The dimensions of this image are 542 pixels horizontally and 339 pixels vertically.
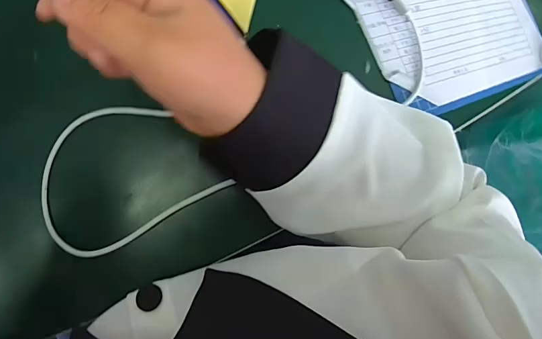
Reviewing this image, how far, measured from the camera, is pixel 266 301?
21.1 cm

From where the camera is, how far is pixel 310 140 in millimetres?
220

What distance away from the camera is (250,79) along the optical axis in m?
0.191

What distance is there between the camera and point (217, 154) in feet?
0.780

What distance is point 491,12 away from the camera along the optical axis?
342 millimetres

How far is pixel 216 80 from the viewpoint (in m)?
0.174
